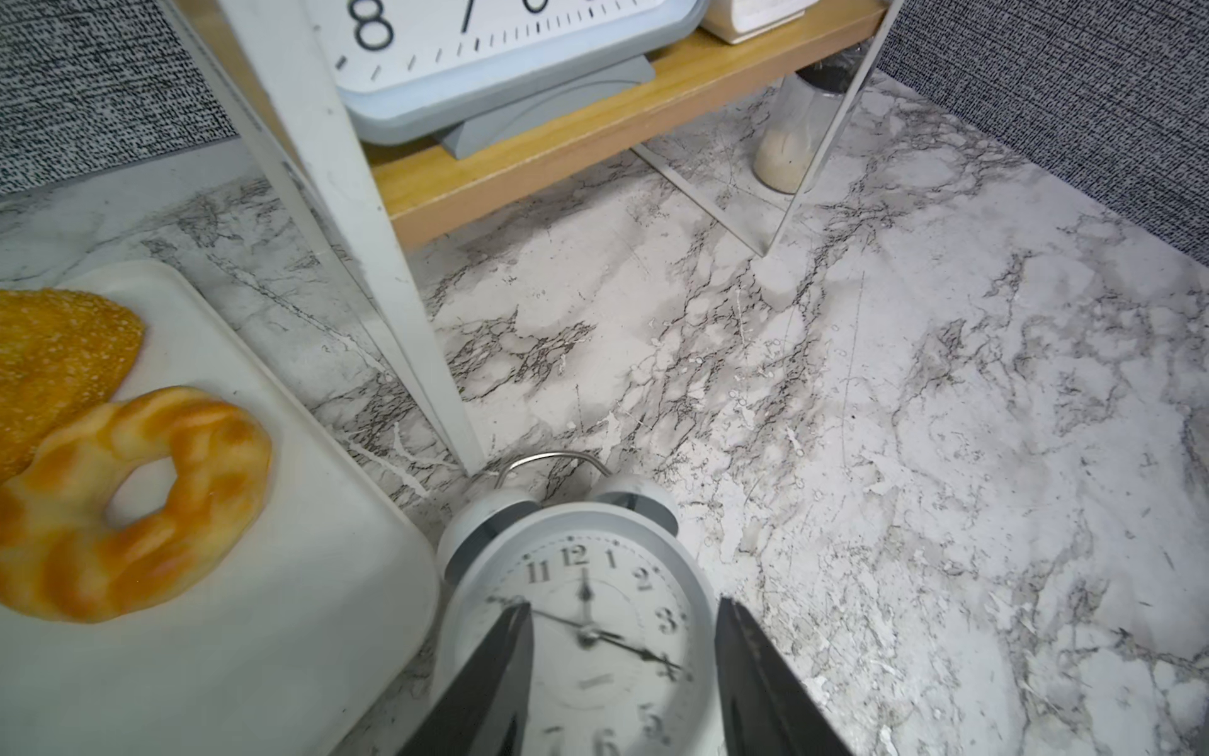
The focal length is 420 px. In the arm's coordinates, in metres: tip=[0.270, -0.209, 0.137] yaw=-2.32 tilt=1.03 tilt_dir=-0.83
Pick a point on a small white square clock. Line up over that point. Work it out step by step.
Small white square clock: pixel (430, 61)
Where the gripper would land: (593, 639)
Gap right in the picture ≈ -0.056 m
Gap up in the picture ≈ 0.121 m
Picture right, in the arm's axes = (cos(yaw), sin(yaw)) = (cos(-2.32), sin(-2.32)) = (-0.681, -0.732)
Picture up, in the arm's axes = (-sin(yaw), cos(yaw)) = (0.732, -0.681)
Move = gap right * picture right + gap up * picture up = -0.056 * (-0.681, -0.732) + 0.121 * (0.732, -0.681) = (0.127, -0.041) m
Goal = tip + move = (0.270, -0.209) + (0.127, -0.041) = (0.397, -0.250) m
Distance to move = sqrt(0.127^2 + (-0.041)^2) = 0.133 m
Already lined up (within 0.02 m)? 0.133 >= 0.02, so no
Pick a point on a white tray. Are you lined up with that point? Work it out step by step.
White tray: pixel (249, 668)
Where the gripper would land: (593, 639)
Gap right in the picture ≈ -0.143 m
Gap up in the picture ≈ -0.009 m
Picture right, in the arm's axes = (cos(yaw), sin(yaw)) = (cos(-2.32), sin(-2.32)) = (-0.681, -0.732)
Picture up, in the arm's axes = (-sin(yaw), cos(yaw)) = (0.732, -0.681)
Move = gap right * picture right + gap up * picture up = -0.143 * (-0.681, -0.732) + (-0.009) * (0.732, -0.681) = (0.091, 0.111) m
Goal = tip + move = (0.270, -0.209) + (0.091, 0.111) = (0.361, -0.098) m
Distance to move = sqrt(0.091^2 + 0.111^2) = 0.144 m
Lined up (within 0.02 m)? 0.144 >= 0.02, so no
